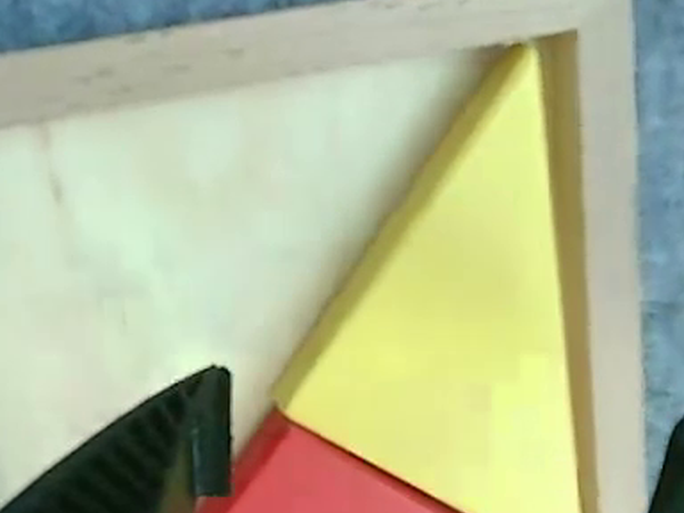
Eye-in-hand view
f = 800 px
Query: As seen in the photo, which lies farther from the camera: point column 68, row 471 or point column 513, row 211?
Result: point column 513, row 211
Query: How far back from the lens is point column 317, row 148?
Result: approx. 0.125 m
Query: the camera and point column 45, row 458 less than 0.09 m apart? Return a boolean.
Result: false
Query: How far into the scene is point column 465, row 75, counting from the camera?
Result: approx. 0.127 m
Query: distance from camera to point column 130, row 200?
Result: approx. 0.119 m
